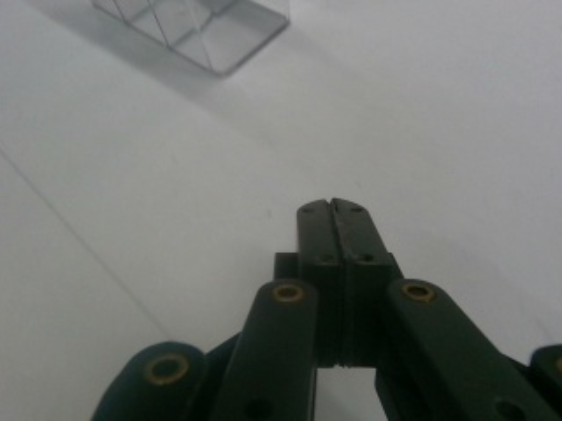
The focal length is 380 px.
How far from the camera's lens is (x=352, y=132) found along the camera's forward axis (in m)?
0.175

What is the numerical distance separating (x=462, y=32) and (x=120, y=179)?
189 millimetres

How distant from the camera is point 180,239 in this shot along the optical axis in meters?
0.159

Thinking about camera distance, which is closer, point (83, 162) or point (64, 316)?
point (64, 316)

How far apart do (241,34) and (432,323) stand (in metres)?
0.198

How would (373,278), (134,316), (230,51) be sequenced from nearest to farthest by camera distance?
(373,278)
(134,316)
(230,51)

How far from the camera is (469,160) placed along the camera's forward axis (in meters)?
0.160

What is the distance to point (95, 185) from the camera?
0.584ft

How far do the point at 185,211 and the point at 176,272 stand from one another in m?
0.028

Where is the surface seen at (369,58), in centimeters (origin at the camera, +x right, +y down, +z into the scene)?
(4.6, -7.9, 19.6)

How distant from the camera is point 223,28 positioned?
21.8 cm

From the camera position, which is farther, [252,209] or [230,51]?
[230,51]

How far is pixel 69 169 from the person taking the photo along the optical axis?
0.606 feet

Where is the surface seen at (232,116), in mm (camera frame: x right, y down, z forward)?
(-23, -46, 188)

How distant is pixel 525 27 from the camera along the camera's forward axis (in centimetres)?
19.4

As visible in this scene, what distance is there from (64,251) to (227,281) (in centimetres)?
7.3

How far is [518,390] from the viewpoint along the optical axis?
0.157 ft

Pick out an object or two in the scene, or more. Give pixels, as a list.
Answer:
- clear divided box [204,30]
